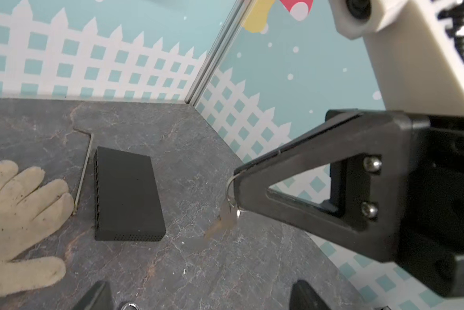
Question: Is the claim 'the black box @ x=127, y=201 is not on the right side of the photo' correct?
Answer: Yes

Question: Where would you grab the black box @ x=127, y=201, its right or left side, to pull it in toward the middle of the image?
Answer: Right

